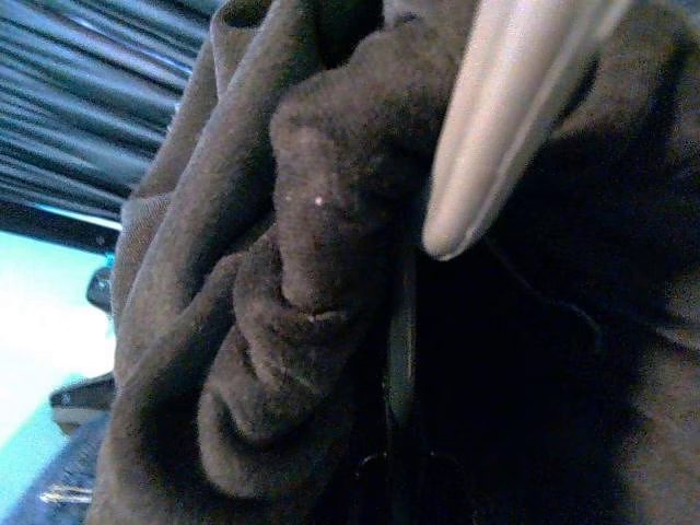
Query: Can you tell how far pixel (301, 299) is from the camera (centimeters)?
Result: The depth is 6.7cm.
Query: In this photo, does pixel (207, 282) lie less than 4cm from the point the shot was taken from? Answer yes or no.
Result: No
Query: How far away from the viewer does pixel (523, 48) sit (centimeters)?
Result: Close to 5.2cm.
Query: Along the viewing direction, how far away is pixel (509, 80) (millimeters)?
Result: Roughly 58mm from the viewpoint.
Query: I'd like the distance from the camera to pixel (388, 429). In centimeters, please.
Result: Maybe 7.5cm.
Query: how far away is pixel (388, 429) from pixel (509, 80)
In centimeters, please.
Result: Roughly 5.7cm in a straight line.
